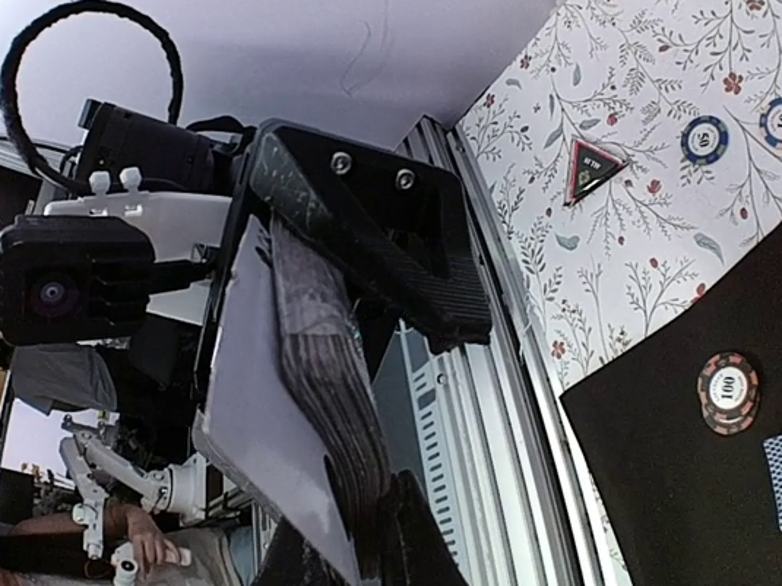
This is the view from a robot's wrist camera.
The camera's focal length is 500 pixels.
**Question:** What distance lies between the floral cloth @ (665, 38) and the tips of the gripper (meters)? Reply in plain English.
**Answer:** Something like 0.431 metres.

**Question:** What distance lies between the triangle and the tips of the gripper (meters)? Reply in plain English.
**Answer:** Something like 0.375 metres.

